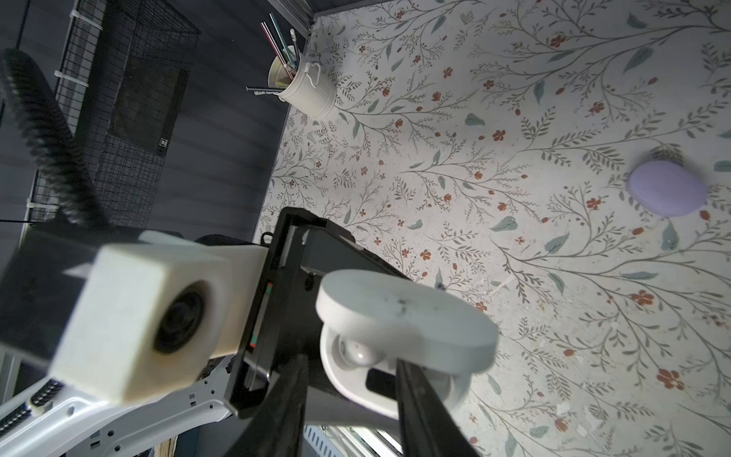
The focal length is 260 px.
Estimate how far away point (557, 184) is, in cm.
33.6
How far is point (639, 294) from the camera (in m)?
0.283
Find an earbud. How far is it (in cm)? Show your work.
Location: (359, 354)
Opposite edges: (340, 348), (379, 361)
Size in pixels = sqrt((379 - 340)^2 + (361 - 348)^2) = 41 px
True size: about 1.6 cm
Depth = focal length * true size / size in pixels = 260 * 1.6 / 41 = 10.1 cm
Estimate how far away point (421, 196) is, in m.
0.440
